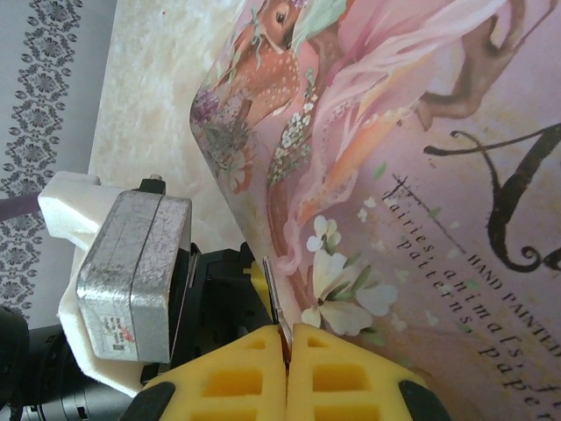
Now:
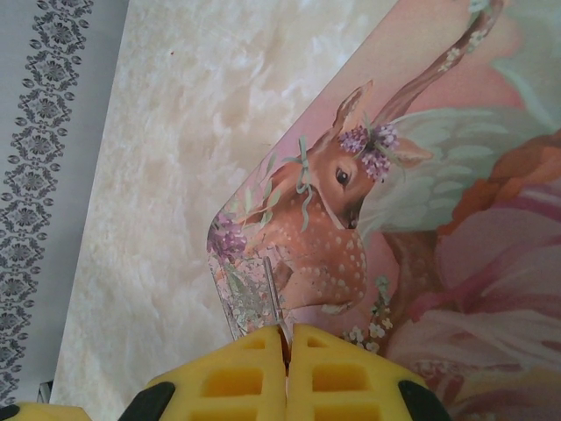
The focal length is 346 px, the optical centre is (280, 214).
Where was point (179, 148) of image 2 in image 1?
[173, 92]
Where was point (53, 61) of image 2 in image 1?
[49, 38]
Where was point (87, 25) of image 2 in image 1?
[81, 5]
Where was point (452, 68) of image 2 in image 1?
out of view
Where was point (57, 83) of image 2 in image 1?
[54, 59]
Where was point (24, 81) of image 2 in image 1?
[22, 56]
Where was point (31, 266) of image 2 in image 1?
[34, 235]
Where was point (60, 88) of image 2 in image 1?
[58, 63]
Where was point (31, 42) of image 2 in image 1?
[28, 19]
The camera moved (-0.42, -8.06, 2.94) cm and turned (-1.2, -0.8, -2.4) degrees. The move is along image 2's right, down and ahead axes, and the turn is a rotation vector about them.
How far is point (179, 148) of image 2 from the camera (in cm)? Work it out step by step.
Same point in image 1: (173, 92)
Lens distortion: small
With the camera's turn undone = (173, 92) rotated by (1.2, 0.8, 2.4) degrees = (183, 80)
Parallax in y = 80 - 148 = -68 px
Pixels from centre = 80 - 214 = -134 px
Depth = (focal length * move down - pixels from centre * move ahead) / parallax = (346 * (-8.06) - (-134) * 2.94) / (-68) = (-2788.76 - (-393.96)) / (-68) = -2394.8 / (-68) = 35.2 cm
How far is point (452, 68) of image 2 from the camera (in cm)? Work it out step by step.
Same point in image 1: out of view, so can't triangulate
Estimated depth ~ 7.6 cm
